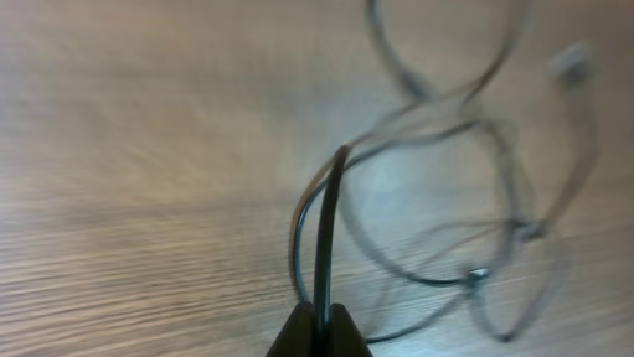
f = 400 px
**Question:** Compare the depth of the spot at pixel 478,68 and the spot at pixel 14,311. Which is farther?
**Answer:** The spot at pixel 478,68.

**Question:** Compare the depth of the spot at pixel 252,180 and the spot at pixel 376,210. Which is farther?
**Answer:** The spot at pixel 376,210.

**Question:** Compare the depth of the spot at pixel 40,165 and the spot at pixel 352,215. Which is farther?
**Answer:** The spot at pixel 352,215.

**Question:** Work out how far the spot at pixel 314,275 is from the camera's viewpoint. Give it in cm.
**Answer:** Approx. 23.5 centimetres.

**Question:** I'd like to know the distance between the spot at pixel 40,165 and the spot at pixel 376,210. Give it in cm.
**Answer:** Approx. 17.6 centimetres.

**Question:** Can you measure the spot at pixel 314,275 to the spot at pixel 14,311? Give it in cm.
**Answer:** Approx. 14.2 centimetres.

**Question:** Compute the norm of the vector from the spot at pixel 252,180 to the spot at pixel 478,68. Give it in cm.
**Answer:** Approx. 18.3 centimetres.

